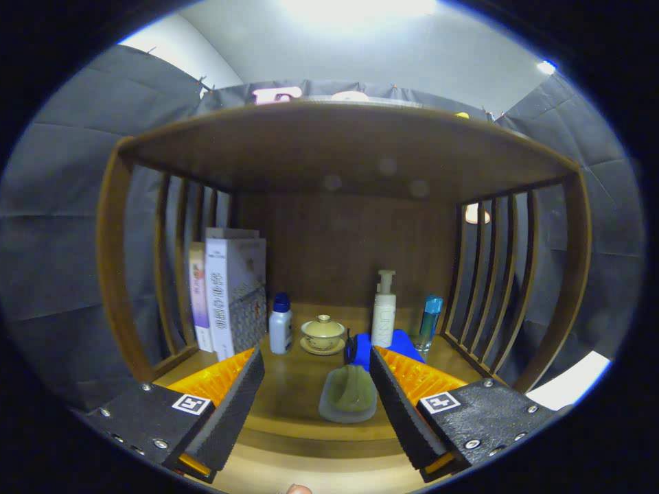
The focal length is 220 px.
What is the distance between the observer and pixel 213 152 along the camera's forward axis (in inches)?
8.79

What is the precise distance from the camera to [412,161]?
0.814 ft

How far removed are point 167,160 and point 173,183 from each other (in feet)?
0.227

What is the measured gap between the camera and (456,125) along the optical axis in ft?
0.463

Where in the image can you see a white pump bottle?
(384, 312)

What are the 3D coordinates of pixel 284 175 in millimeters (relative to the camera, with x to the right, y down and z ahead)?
(-71, -134, 342)

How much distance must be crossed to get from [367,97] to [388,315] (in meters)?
1.327

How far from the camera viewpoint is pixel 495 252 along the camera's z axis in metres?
0.315

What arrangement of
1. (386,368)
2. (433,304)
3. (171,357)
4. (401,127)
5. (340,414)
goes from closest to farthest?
1. (386,368)
2. (401,127)
3. (340,414)
4. (171,357)
5. (433,304)

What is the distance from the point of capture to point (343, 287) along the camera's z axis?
19.25 inches

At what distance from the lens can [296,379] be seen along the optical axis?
0.299m

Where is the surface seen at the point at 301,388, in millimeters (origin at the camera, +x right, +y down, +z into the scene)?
(-39, 246, 274)

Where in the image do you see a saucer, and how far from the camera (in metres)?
(322, 350), 0.377 metres

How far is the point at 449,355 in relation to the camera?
0.364m

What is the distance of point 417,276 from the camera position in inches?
19.01

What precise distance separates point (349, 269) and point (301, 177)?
0.248 m

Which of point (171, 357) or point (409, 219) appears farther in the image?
point (409, 219)

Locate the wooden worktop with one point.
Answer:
(295, 384)

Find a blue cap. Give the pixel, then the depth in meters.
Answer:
[434,304], 0.379 meters

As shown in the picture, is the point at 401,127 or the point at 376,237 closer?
the point at 401,127

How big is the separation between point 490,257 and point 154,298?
105.2 cm

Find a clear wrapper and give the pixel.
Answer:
(349, 394)
